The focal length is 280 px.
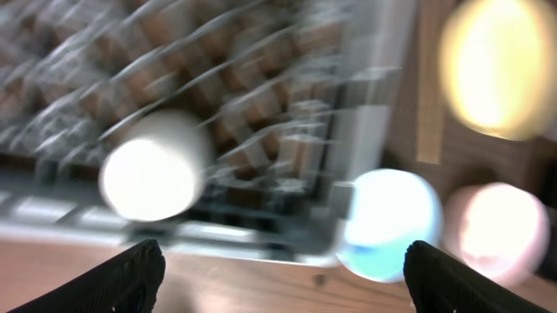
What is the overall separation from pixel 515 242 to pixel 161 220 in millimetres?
439

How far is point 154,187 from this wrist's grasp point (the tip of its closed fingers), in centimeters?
11.9

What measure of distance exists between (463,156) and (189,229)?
0.367 m

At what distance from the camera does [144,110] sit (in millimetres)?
260

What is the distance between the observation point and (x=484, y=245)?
38.4 centimetres

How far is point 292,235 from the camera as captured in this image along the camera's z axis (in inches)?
10.23

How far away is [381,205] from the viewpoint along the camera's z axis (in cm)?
34.5

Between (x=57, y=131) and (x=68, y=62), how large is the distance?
2.34 inches

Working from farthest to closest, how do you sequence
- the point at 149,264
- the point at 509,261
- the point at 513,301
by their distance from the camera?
1. the point at 509,261
2. the point at 149,264
3. the point at 513,301

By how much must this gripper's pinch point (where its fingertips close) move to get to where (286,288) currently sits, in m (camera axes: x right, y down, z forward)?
(0.008, 0.118, 0.230)

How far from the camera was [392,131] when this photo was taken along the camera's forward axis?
349mm

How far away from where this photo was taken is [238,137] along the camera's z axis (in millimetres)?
285

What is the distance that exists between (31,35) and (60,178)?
4.75 inches

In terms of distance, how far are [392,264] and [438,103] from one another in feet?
0.698

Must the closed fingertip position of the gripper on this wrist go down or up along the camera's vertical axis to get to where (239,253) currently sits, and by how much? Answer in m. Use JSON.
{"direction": "down", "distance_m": 0.036}

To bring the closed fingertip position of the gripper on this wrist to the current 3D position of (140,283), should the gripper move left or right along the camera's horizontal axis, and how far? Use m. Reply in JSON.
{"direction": "left", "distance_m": 0.043}

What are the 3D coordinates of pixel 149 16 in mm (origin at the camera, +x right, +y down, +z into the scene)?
(-122, -130, 260)

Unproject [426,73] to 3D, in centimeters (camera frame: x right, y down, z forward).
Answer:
(18.5, -10.7, 35.8)

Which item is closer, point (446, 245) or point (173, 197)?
point (173, 197)

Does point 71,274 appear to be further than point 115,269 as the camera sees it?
Yes

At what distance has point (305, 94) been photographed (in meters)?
0.305

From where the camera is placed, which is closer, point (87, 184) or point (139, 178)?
point (139, 178)

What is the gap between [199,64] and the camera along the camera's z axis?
0.273m

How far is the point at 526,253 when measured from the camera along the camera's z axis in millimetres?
370

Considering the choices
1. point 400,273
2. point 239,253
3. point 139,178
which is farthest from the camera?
point 400,273

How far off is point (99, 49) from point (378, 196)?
32.7 centimetres

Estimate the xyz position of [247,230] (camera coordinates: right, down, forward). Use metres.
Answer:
(-0.028, 0.064, 0.244)
